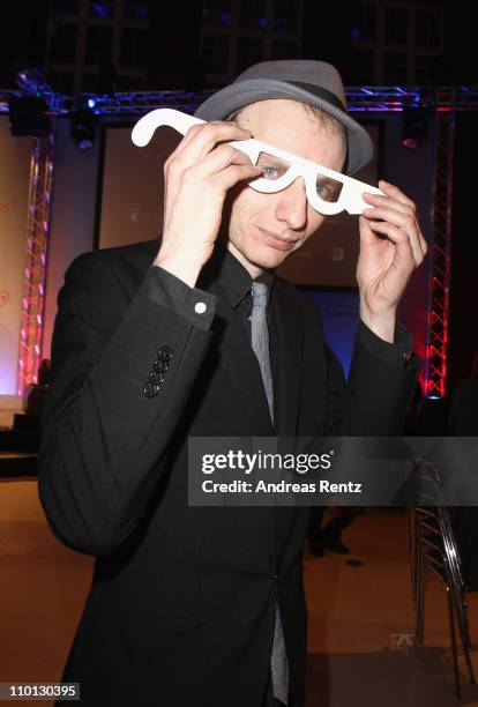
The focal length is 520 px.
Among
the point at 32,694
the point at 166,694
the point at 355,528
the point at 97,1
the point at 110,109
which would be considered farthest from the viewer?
the point at 97,1

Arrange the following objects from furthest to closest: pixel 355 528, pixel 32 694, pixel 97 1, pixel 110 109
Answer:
pixel 97 1 → pixel 110 109 → pixel 355 528 → pixel 32 694

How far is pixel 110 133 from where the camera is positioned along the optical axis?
33.3ft

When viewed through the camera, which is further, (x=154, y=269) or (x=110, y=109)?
(x=110, y=109)

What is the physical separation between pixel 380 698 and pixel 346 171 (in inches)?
114

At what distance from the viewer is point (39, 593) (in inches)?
152

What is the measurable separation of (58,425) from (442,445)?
352 cm

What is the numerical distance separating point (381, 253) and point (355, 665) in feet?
9.41

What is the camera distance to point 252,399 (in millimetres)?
1164

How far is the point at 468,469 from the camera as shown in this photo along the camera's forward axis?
3.51 meters

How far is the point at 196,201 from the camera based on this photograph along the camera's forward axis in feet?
2.81

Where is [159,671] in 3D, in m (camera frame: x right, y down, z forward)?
(-0.16, 0.65, 1.05)

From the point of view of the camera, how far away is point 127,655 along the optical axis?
1072 mm

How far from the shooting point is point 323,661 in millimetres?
3201

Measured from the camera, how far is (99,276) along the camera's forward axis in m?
1.12

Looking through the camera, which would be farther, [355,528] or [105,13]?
[105,13]

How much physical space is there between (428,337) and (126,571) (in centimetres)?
838

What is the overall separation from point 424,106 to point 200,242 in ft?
30.1

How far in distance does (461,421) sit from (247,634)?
10.2 feet

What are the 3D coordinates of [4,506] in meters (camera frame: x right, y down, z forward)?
(-2.71, 1.76, 5.99)

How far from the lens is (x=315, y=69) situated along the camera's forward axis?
130cm

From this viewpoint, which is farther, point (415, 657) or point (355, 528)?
point (355, 528)

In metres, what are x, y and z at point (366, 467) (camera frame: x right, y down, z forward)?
(0.35, 0.31, 1.44)
